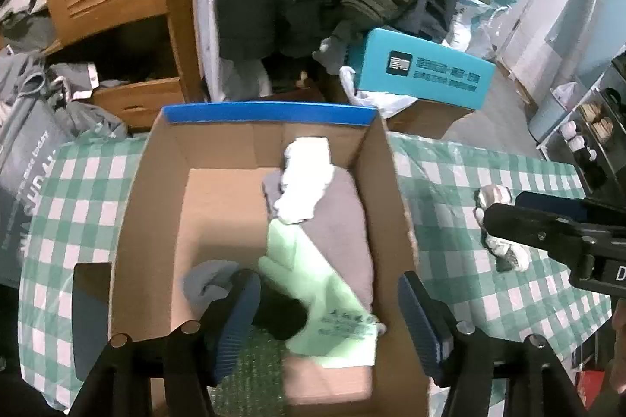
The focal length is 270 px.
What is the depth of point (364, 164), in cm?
29.0
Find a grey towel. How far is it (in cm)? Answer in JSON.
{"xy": [342, 234], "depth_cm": 27.0}
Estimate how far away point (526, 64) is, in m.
1.231
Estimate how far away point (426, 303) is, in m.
0.088
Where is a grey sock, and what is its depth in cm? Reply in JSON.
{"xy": [207, 282], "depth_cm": 21.7}
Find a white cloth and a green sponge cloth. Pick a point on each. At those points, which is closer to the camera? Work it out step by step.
White cloth: pixel (305, 178), depth ≈ 25.9 cm
Green sponge cloth: pixel (253, 380), depth ≈ 20.4 cm
Comparison: 20.4 < 25.9
Closer to the camera: green sponge cloth
